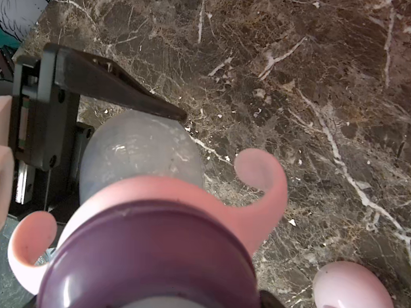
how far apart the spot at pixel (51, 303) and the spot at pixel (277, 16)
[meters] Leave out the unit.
0.416

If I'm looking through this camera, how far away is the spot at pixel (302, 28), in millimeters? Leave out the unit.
385

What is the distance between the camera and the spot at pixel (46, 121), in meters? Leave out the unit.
0.142

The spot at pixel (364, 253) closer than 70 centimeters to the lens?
Yes

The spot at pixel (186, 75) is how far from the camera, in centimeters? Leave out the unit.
42.6

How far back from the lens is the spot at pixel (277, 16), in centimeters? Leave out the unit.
39.6

